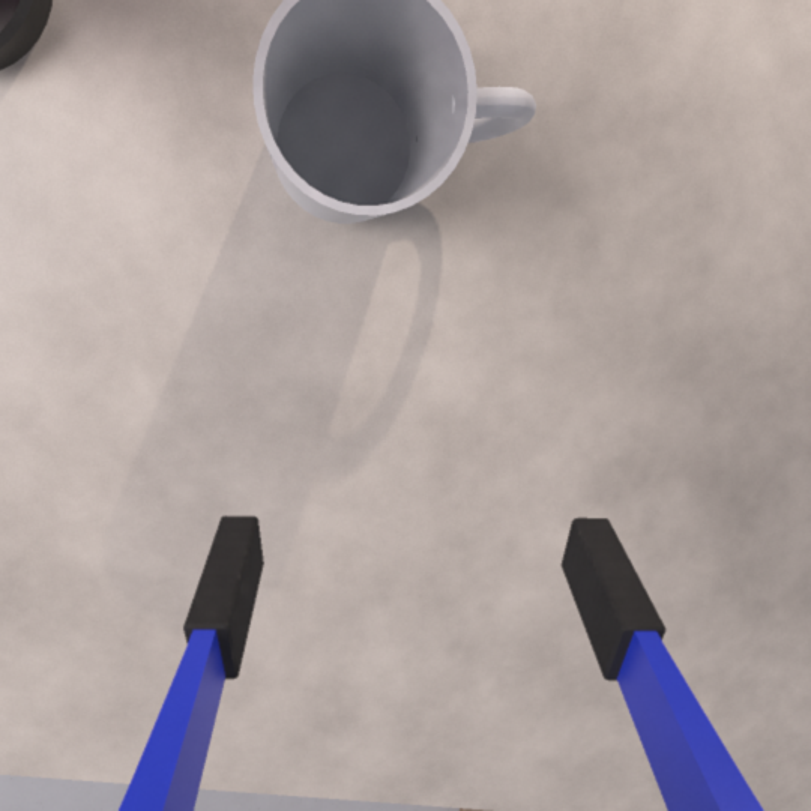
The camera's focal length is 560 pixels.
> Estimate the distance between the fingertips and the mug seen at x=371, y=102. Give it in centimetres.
My estimate: 23.6 centimetres.
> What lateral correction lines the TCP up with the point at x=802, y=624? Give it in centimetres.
30.7 centimetres to the right to line up with the point at x=802, y=624.
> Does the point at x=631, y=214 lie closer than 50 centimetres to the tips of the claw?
yes
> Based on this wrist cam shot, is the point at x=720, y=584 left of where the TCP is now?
no
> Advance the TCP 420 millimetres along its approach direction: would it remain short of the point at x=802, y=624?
no
